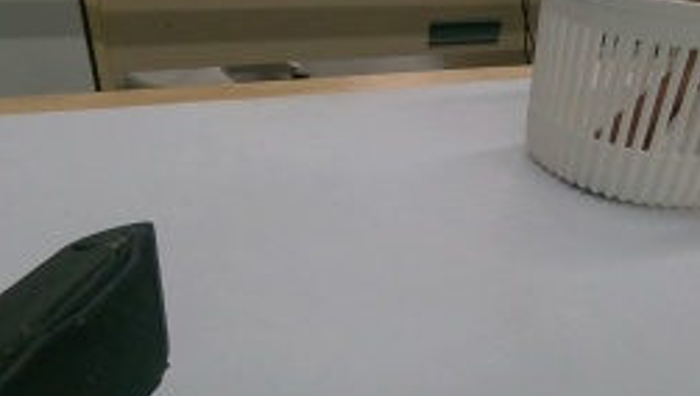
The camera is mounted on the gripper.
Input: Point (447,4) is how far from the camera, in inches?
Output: 61.1 in
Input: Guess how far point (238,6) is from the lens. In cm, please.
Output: 139.7 cm
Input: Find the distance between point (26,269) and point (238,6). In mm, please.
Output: 1248 mm
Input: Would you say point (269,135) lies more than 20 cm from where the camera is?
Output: yes
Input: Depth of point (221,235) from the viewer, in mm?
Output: 268 mm
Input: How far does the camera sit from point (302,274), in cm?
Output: 24.4 cm
